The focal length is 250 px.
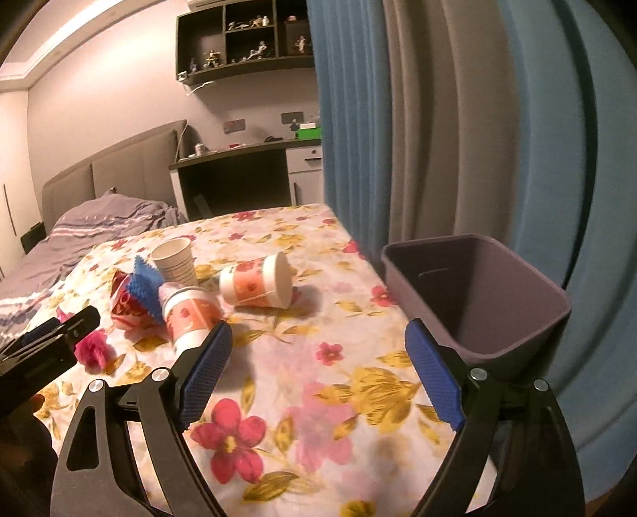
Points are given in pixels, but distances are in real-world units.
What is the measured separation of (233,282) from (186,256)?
10.2cm

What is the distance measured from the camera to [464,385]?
0.065m

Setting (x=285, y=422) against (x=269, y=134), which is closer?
(x=285, y=422)

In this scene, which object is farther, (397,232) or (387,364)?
(397,232)

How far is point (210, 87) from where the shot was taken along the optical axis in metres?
1.466

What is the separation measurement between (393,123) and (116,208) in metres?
1.761

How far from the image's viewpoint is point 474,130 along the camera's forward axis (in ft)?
1.060

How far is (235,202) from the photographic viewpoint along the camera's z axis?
164.9cm

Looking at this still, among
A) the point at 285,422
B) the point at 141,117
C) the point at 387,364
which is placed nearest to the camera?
the point at 285,422

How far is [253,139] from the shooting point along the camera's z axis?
1757 millimetres

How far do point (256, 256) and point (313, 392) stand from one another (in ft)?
0.973

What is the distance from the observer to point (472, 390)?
62 millimetres

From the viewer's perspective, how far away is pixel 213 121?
5.290 feet

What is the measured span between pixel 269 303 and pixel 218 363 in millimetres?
201

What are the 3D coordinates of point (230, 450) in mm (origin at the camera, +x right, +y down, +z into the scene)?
(-73, 161, 151)

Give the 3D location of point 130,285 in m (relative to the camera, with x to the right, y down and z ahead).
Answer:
(-0.227, 0.032, 0.236)

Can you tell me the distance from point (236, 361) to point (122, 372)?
15.9 centimetres

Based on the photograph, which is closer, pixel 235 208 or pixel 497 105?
pixel 497 105

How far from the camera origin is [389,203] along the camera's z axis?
615 mm

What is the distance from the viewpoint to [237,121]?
5.451 feet

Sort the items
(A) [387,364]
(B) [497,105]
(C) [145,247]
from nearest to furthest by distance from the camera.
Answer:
(A) [387,364] → (B) [497,105] → (C) [145,247]

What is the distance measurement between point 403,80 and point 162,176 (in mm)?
1677

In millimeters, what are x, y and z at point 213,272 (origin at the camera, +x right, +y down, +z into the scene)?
(-185, 24, 409)
